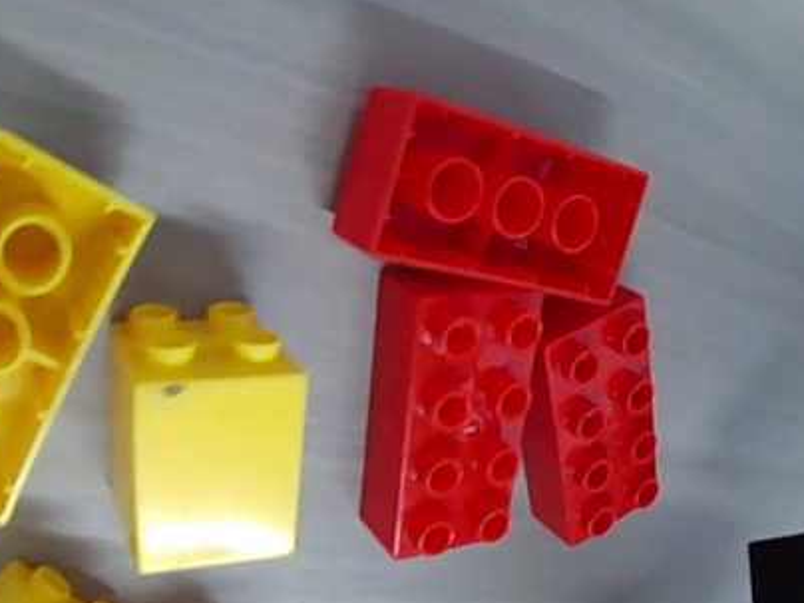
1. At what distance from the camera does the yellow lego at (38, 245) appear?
13.1 centimeters.
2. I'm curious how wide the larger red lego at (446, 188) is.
3.1 centimeters.
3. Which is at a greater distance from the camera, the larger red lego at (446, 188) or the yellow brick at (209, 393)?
The larger red lego.
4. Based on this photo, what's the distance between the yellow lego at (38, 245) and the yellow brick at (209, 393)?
3.9 centimeters.
